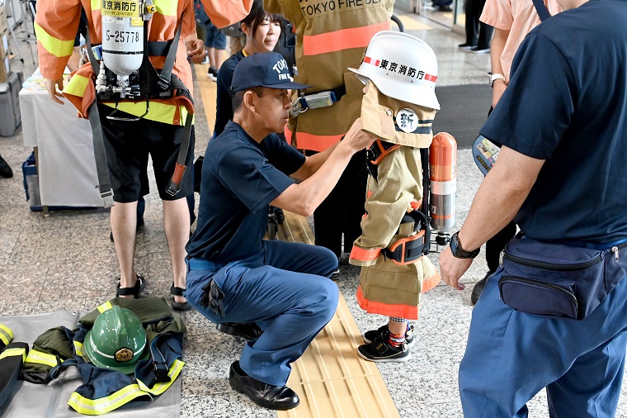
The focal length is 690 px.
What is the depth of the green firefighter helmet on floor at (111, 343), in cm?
284.2
